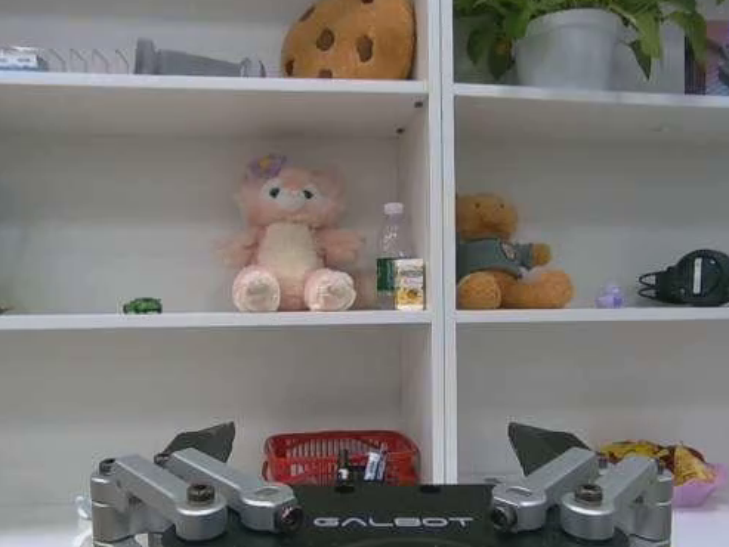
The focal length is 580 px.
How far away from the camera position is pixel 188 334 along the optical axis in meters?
1.04

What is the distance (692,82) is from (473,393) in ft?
2.27

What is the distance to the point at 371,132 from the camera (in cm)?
107.4

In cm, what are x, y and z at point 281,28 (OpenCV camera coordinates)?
(-15.5, -45.5, 109.4)

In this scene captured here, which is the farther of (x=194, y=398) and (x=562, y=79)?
(x=194, y=398)

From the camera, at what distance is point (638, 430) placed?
45.94 inches

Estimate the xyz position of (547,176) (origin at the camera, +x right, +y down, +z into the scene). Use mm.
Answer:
(360, -190, 1164)

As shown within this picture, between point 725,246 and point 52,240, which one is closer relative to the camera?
point 52,240

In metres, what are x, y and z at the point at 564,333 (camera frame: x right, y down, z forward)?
(0.393, 0.119, 1.153)

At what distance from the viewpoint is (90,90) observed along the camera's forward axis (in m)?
0.84

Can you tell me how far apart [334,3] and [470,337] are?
646 mm

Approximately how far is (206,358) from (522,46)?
772 mm

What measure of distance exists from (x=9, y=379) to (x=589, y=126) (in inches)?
44.39

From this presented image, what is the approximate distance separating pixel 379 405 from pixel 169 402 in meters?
0.39

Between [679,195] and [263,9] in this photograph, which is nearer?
[263,9]

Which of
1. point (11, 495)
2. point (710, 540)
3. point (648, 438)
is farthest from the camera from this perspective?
point (648, 438)

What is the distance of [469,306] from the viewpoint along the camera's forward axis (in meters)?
0.91

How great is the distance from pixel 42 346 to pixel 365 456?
612mm

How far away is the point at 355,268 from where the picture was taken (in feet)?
3.49

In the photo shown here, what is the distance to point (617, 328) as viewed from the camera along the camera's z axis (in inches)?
45.99

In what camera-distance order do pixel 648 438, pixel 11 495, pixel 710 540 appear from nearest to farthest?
pixel 710 540, pixel 11 495, pixel 648 438

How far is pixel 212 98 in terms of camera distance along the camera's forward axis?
875mm

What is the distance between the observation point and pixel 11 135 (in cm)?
102.0
